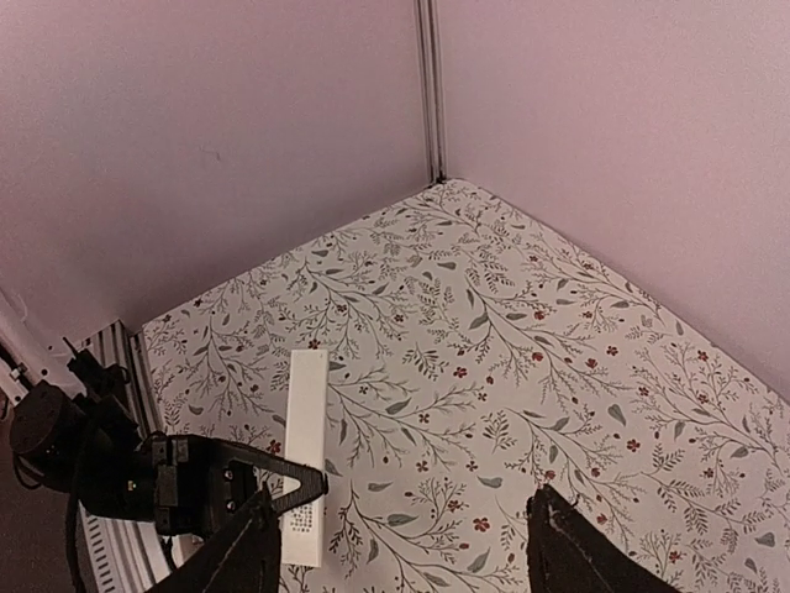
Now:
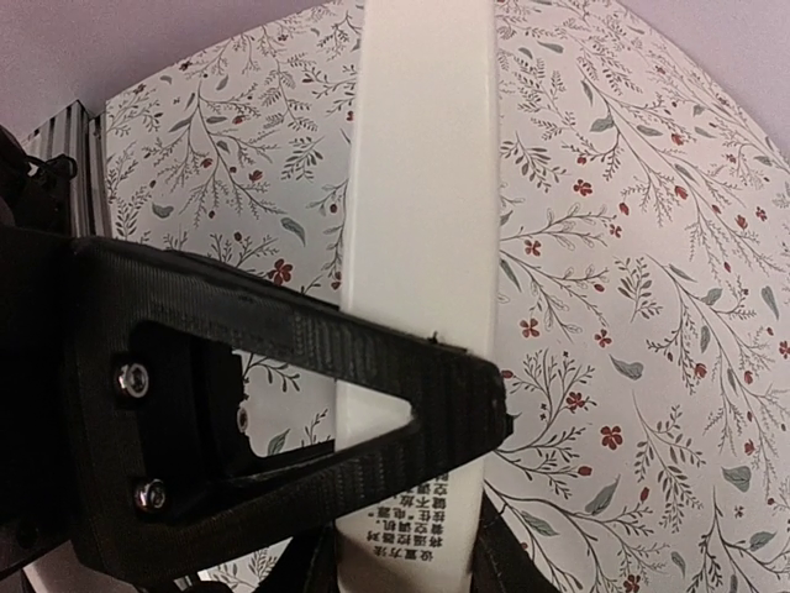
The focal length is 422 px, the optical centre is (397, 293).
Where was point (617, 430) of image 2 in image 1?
[485, 520]
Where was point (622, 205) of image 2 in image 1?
[489, 378]
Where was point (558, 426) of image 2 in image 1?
[443, 521]
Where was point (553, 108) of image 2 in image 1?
[443, 317]
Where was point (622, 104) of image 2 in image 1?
[496, 300]
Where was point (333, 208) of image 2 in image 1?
hidden
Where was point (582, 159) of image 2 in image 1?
[461, 352]
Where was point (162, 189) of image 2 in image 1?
[194, 396]
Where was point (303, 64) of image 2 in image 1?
[278, 305]
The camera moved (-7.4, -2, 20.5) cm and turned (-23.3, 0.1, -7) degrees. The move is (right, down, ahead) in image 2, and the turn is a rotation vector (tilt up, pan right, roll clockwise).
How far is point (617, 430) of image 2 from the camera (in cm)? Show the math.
Match in image 1: (485, 520)
Lens distortion: too large to triangulate
Estimated depth ~ 24.3 cm
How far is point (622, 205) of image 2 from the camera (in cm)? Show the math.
Match in image 1: (489, 378)
Lens distortion: too large to triangulate
Estimated depth ~ 31.1 cm
